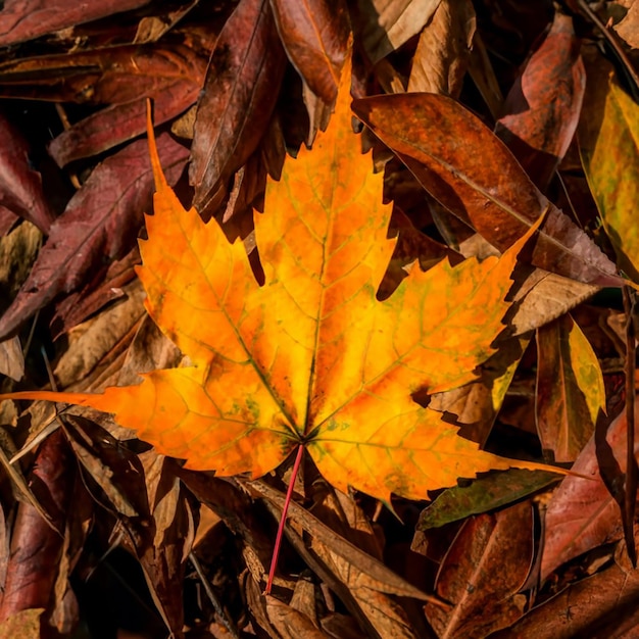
The physical length of the brown leaf at 480,181 comes to roughly 6.8 cm.
Edge to edge, the brown leaf at 480,181 spans 1.9 cm.
